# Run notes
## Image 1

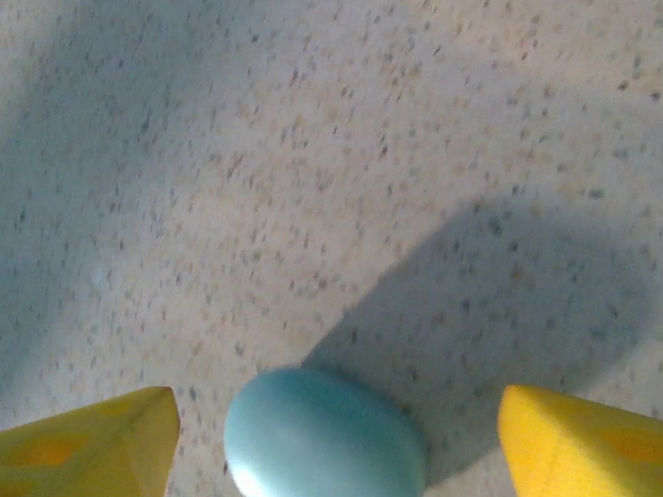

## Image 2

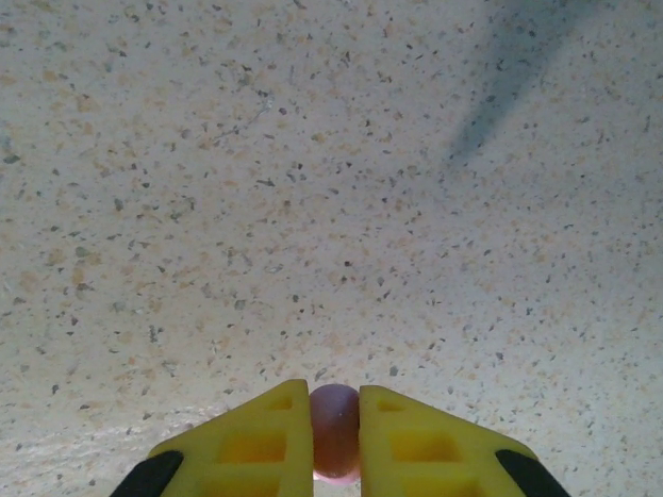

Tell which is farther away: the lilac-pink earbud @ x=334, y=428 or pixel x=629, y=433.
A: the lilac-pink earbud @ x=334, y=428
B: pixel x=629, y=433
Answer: B
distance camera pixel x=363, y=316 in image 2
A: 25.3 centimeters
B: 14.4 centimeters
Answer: B
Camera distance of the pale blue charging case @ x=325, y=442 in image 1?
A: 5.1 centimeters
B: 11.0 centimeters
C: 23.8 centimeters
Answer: B
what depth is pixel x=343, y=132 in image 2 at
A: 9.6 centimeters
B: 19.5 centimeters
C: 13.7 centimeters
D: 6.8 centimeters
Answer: C
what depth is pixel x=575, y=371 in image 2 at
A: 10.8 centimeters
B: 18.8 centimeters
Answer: B
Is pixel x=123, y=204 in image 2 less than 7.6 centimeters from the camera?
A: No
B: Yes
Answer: A
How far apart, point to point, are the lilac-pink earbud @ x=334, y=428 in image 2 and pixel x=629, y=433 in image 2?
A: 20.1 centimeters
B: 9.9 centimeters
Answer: A
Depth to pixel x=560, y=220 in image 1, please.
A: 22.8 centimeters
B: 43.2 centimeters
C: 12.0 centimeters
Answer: C
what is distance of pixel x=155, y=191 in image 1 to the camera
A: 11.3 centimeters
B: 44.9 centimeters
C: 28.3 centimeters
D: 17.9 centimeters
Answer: D
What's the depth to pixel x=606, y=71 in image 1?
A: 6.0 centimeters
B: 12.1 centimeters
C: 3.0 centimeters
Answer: B
